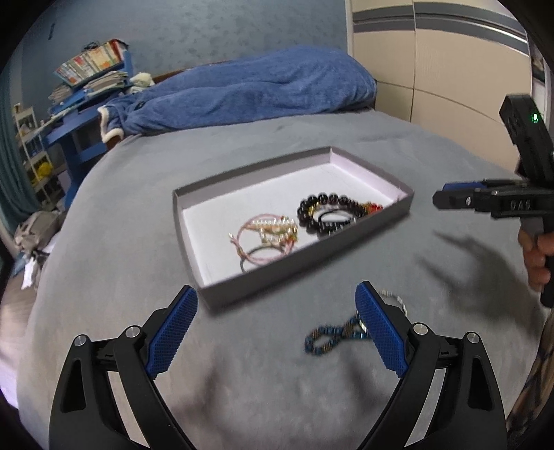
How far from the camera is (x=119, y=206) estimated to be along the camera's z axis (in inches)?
12.99

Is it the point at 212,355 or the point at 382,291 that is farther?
the point at 382,291

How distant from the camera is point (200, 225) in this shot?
270 mm

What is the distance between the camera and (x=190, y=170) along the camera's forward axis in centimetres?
42.4

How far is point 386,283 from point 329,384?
4.43 inches

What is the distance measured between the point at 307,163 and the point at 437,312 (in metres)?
0.312

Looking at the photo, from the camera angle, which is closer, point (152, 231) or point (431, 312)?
point (431, 312)

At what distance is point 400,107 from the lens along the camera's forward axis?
1283mm

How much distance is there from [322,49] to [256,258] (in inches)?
52.42

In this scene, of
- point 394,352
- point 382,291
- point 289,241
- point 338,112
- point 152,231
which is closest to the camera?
point 394,352

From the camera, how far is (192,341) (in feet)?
0.502

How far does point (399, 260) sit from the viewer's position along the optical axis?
8.15 inches

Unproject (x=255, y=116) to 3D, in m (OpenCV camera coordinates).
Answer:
(-0.096, -0.506, 0.864)

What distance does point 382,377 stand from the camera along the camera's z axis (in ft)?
0.389

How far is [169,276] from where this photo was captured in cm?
20.9

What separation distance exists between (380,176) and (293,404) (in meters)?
0.320

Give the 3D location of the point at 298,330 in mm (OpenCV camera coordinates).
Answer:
(17, 83, 160)
